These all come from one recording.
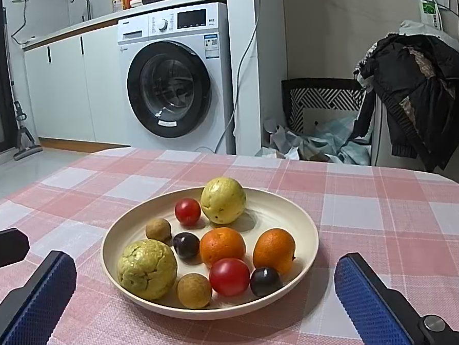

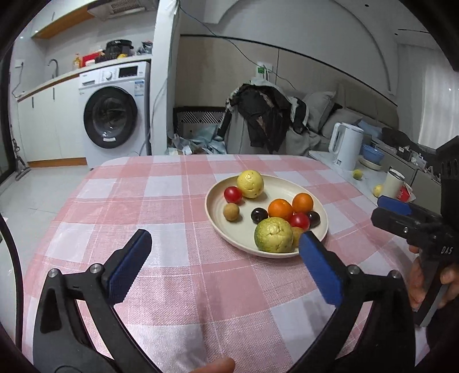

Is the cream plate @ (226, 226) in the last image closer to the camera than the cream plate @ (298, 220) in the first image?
Yes
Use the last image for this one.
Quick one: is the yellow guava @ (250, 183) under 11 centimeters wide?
Yes
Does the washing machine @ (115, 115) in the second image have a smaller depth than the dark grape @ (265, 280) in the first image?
No
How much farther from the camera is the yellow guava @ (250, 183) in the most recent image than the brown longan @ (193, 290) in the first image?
7.8 centimeters
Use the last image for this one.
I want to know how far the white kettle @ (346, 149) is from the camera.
72.3 centimeters
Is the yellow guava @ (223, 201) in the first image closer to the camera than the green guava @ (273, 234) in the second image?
No
